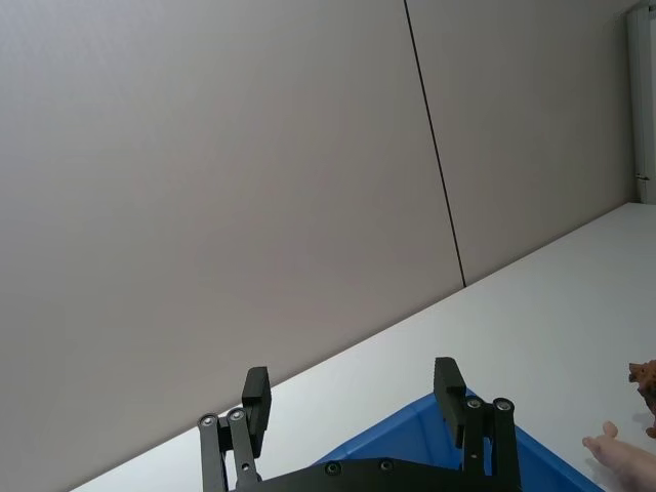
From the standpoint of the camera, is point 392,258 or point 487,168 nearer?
point 392,258

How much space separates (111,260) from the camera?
0.464m

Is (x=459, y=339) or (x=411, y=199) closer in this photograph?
(x=459, y=339)

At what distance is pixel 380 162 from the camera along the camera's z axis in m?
0.584

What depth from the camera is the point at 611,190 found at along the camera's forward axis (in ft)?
2.598

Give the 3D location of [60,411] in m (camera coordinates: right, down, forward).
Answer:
(-0.314, 0.200, 0.466)

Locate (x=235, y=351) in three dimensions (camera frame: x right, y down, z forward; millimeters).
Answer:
(-127, 149, 541)

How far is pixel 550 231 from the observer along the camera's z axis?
747 millimetres

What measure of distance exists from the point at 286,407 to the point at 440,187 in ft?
1.287

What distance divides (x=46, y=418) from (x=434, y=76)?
0.670m

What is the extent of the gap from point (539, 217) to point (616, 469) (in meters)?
0.506

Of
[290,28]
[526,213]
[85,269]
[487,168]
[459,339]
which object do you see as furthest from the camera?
[526,213]

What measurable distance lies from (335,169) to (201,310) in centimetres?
25.7

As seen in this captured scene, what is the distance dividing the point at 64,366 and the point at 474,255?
1.990 ft

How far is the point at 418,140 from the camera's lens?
1.978 ft

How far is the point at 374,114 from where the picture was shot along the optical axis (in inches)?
22.36

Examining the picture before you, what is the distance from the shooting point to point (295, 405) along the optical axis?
511mm

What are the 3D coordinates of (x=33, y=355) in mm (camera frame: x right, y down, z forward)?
(-331, 128, 446)

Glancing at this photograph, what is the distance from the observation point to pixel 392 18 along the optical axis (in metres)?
0.555

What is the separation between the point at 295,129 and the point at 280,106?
3.5 cm

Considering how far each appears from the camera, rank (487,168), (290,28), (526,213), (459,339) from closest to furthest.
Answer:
(290,28)
(459,339)
(487,168)
(526,213)

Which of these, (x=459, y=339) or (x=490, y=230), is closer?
(x=459, y=339)

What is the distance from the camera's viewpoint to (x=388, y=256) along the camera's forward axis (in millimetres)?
616
